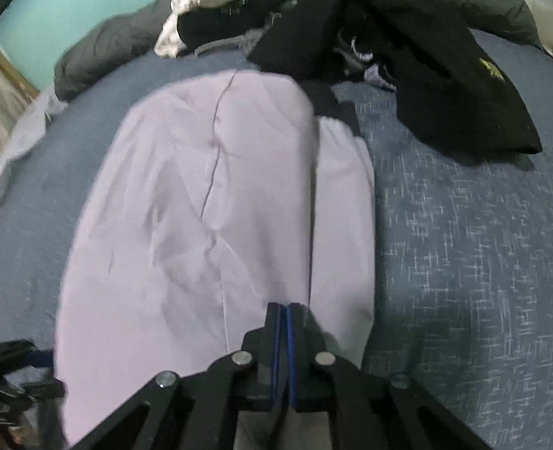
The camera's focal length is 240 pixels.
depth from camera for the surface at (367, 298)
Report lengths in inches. I'd estimate 4.7 in.
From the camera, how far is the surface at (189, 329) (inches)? That's 4.9 in.
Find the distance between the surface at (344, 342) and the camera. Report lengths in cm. About 11.2 cm.
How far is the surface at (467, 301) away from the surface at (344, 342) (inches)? That's roughly 3.9 in.
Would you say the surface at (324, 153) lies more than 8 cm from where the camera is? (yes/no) yes
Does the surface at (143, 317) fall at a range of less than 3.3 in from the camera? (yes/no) no
